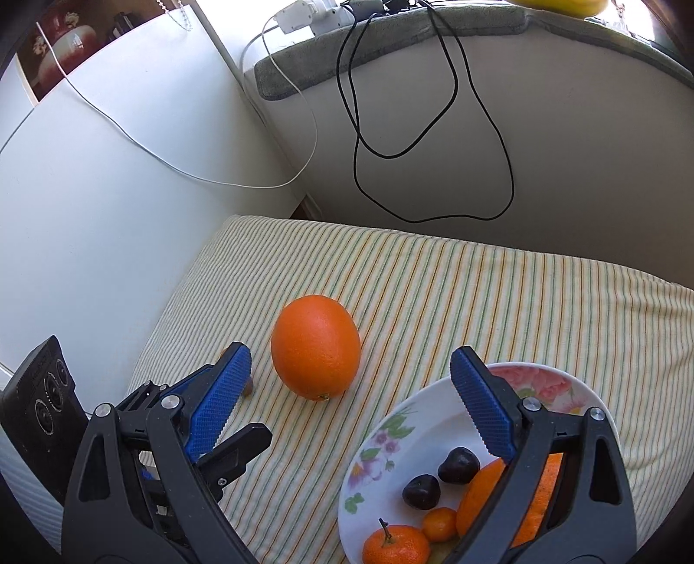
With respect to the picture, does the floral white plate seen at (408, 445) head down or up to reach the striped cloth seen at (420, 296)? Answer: up
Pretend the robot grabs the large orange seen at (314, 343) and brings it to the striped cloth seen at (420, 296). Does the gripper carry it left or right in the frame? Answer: right
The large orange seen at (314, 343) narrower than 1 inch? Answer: No
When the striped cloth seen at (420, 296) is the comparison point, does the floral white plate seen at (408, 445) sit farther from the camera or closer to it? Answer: closer
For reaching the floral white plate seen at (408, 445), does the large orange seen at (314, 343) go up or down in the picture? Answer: down
